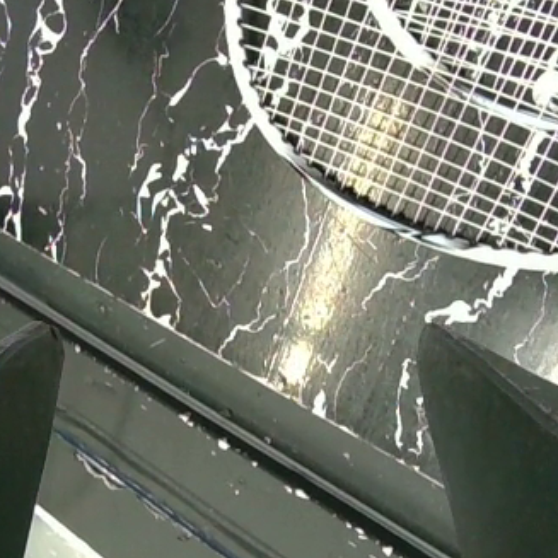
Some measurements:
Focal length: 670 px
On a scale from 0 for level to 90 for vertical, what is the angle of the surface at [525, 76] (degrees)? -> 1°
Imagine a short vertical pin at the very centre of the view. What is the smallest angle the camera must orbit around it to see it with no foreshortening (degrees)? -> 61°
